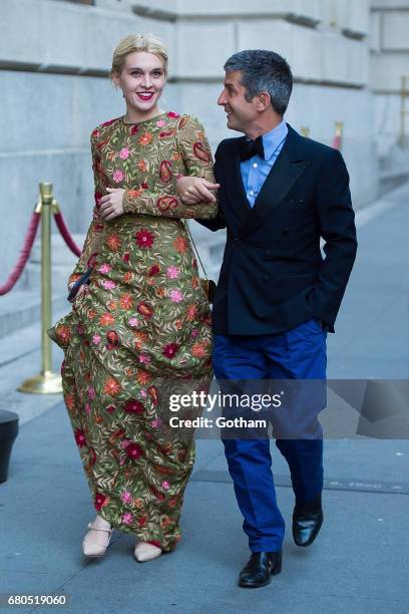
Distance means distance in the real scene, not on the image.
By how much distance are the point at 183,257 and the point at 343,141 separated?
1797 centimetres

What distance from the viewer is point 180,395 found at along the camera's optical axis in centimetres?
652

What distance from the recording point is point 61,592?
6.15m

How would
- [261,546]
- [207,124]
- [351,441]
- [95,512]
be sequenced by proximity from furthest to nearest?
[207,124] → [351,441] → [95,512] → [261,546]

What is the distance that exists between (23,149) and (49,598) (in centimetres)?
898

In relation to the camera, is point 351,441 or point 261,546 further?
point 351,441

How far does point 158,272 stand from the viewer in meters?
6.36

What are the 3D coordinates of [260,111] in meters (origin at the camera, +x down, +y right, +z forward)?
(-0.66, 0.19, 6.10)

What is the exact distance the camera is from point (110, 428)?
6425mm

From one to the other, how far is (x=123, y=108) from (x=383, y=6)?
17.7 metres

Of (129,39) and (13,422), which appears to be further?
(13,422)

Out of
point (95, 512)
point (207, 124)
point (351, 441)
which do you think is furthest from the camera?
point (207, 124)

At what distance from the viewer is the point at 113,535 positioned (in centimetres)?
703

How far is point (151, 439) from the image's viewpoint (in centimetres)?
650

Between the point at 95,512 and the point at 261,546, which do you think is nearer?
the point at 261,546

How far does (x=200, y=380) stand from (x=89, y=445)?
1.54 feet

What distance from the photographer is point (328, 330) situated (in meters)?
6.46

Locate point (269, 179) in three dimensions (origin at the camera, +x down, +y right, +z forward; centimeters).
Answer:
(-43, 22, 610)

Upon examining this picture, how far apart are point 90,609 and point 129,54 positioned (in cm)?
193

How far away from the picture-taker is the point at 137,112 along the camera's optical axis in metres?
6.41

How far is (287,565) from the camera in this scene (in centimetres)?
651

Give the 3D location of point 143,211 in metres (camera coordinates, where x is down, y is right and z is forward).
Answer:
(-0.33, -0.21, 6.26)

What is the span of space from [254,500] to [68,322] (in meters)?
1.04
